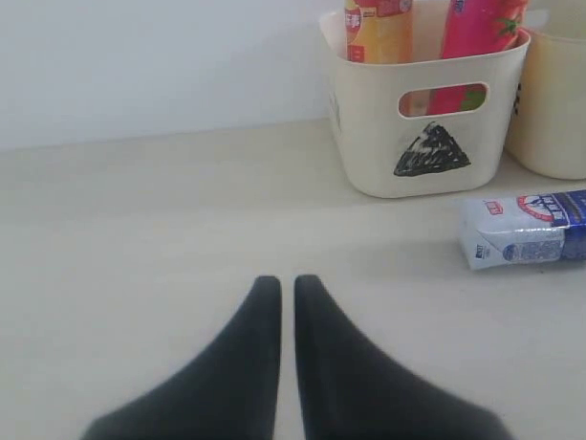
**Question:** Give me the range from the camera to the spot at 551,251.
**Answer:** 36.6 centimetres.

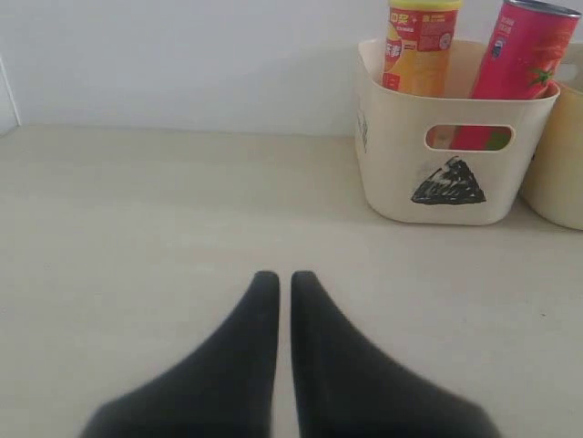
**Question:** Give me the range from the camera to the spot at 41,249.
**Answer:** 45.1 centimetres.

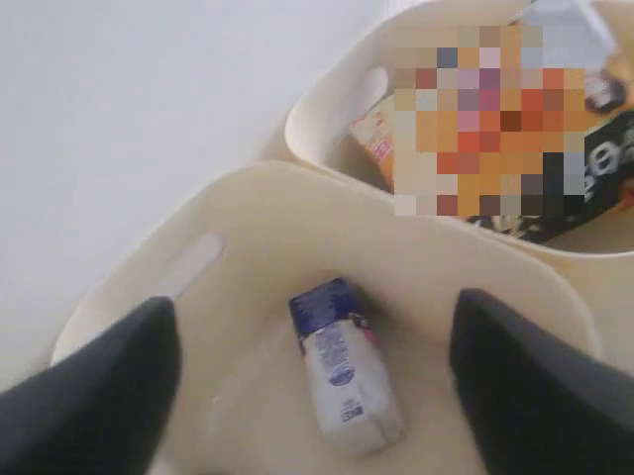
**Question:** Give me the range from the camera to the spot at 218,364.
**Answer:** 36.1 centimetres.

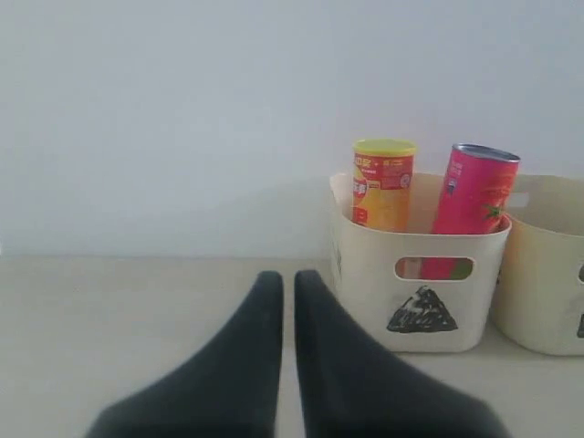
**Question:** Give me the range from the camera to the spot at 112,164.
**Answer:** 68.1 centimetres.

